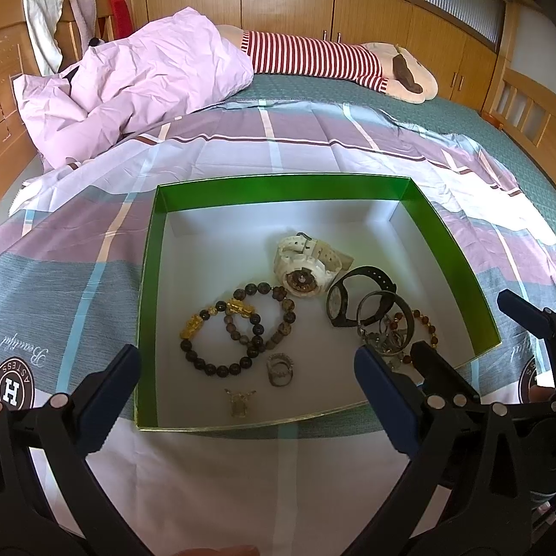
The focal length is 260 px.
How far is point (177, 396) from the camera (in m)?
0.188
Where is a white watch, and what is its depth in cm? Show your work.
Location: (302, 264)
Edge pixels: (276, 250), (332, 282)
Size in the image = √((332 - 276)² + (282 - 250)²) = 64 px
True size ≈ 5.6 cm
Distance = focal length × true size / size in the image = 260 × 5.6 / 64 = 22.8 cm
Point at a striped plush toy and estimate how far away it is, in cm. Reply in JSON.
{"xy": [332, 59], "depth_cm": 65.3}
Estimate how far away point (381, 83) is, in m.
0.648
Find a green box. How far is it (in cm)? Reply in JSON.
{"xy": [285, 188], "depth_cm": 24.5}
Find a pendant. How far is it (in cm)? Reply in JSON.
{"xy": [240, 400], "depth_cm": 18.7}
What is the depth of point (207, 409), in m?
0.183
